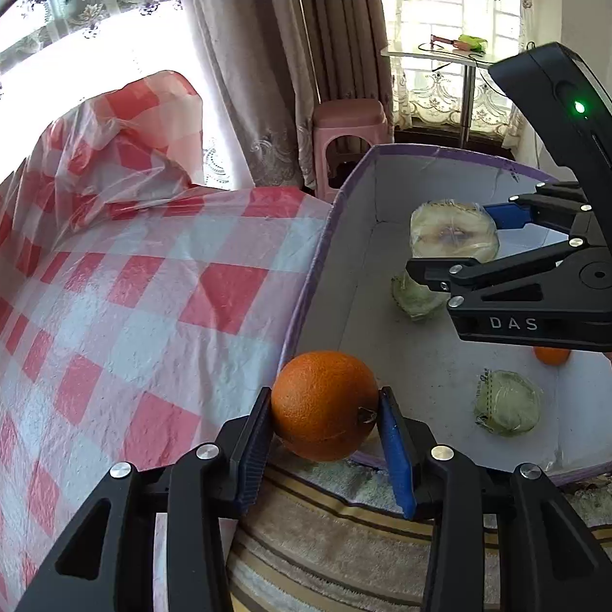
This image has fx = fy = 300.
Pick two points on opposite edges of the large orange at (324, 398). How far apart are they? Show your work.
Actual span ~ 4.3 cm
Edge pixels: (324, 350), (324, 460)
Span in the image = 460 - 350 = 110 px
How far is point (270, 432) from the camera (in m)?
0.11
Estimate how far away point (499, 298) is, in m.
0.11
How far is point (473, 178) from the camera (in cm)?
29.7
